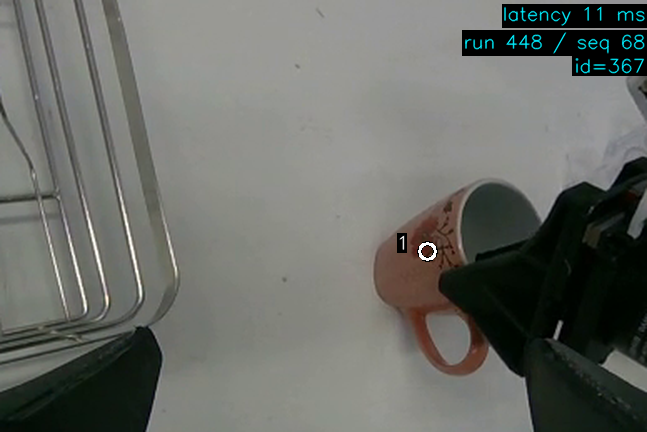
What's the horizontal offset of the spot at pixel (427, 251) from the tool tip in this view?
41mm right
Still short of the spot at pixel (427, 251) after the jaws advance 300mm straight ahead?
nope
